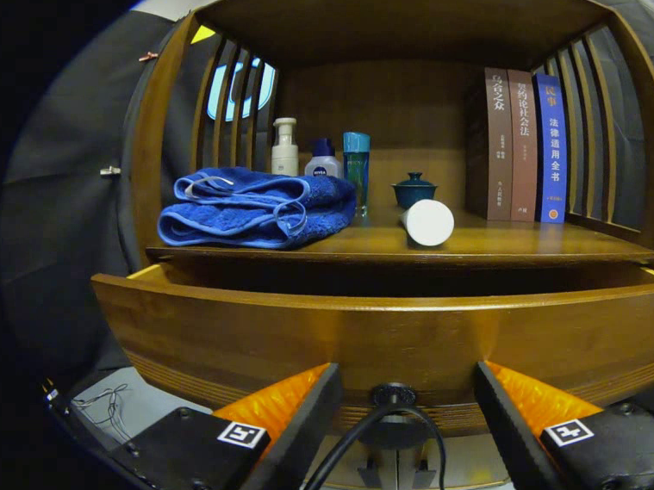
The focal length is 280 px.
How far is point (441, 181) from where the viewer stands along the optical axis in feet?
1.612

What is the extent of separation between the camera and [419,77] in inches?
17.75

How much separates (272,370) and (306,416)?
7.7 cm

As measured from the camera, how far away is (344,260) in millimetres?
204

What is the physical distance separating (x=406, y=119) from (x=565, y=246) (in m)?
0.416

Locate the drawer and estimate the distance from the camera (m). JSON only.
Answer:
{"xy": [401, 335], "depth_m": 0.132}

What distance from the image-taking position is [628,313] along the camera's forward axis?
92 mm

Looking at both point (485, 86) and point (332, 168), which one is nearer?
point (485, 86)

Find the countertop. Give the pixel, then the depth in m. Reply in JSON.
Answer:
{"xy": [505, 243], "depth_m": 0.204}

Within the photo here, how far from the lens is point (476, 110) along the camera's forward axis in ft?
1.167

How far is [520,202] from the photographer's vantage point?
31.5cm

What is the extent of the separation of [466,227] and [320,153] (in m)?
0.267

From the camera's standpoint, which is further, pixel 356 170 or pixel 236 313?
pixel 356 170

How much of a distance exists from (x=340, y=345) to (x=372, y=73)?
1.872 feet

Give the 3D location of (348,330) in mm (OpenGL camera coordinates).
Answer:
(9, -50, -139)

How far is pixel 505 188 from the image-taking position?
0.318m

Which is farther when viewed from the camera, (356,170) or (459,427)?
(356,170)

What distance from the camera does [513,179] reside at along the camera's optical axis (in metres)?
0.311

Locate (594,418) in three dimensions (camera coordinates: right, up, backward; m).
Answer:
(0.076, -0.064, -0.039)
